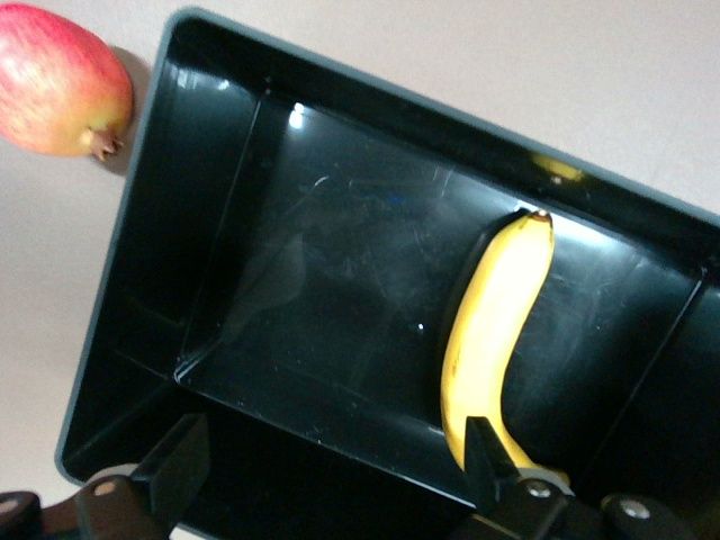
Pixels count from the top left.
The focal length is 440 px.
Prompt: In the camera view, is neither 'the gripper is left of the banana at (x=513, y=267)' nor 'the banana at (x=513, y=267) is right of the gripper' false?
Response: yes

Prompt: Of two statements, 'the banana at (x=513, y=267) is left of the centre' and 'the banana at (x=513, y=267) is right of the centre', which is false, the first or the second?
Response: the first

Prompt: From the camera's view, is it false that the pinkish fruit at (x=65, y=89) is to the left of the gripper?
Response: no

